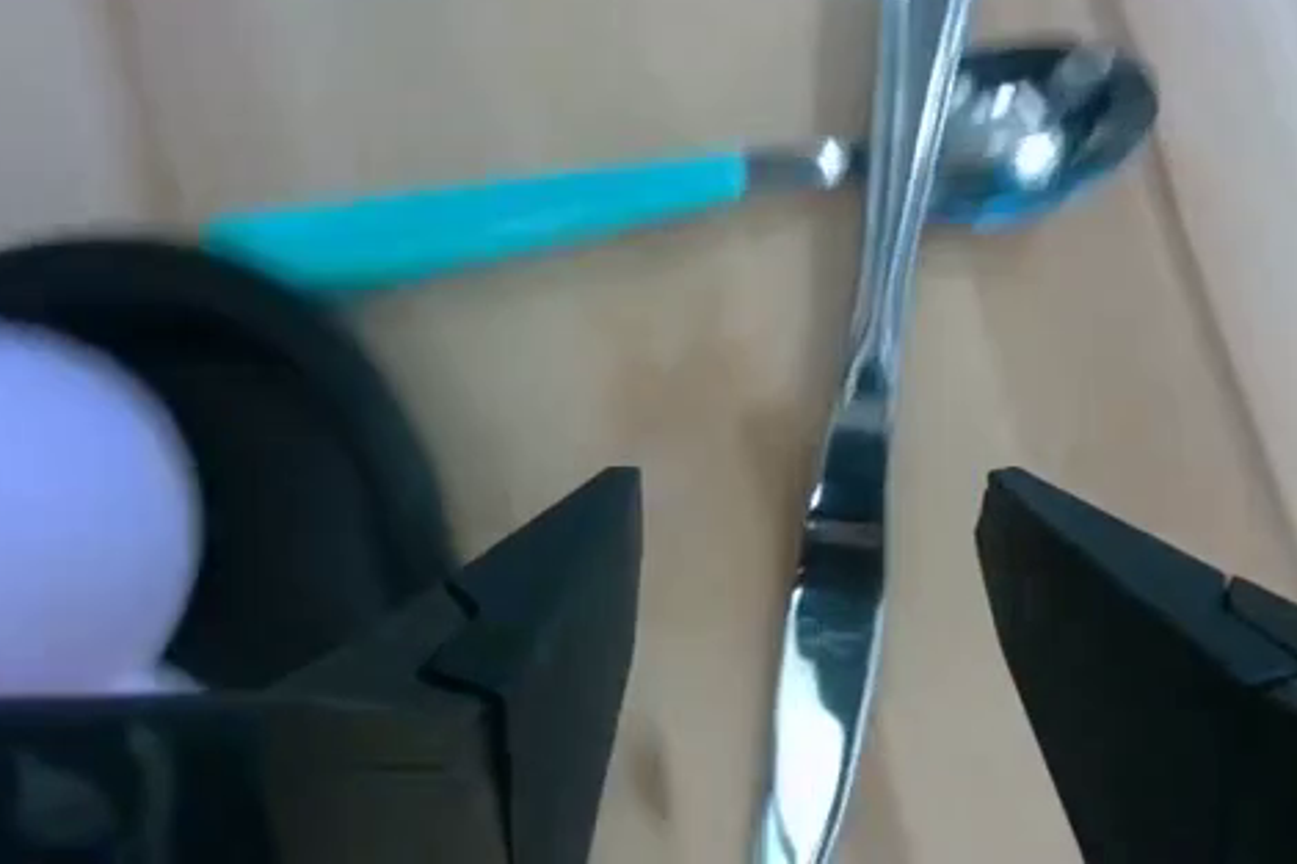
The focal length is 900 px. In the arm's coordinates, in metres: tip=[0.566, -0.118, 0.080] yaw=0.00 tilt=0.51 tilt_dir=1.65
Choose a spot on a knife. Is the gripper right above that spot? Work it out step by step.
Knife: at (854, 467)
Spot straight below the gripper: (812, 510)
Error right in the image ≈ 0.008 m
Error up in the image ≈ 0.008 m
Image right, in the arm's axes = (cos(yaw), sin(yaw)) = (cos(0.00), sin(0.00)) = (1.000, 0.000)
Image up, in the arm's axes = (-sin(yaw), cos(yaw)) = (0.000, 1.000)
Move = error right × image right + error up × image up = 0.008 × (1.000, 0.000) + 0.008 × (0.000, 1.000) = (0.008, 0.008) m
Goal = tip + move = (0.566, -0.118) + (0.008, 0.008) = (0.574, -0.110) m
Distance to move = √(0.008² + 0.008²) = 0.011 m
Lined up (within 0.02 m)? 0.011 < 0.02, so yes
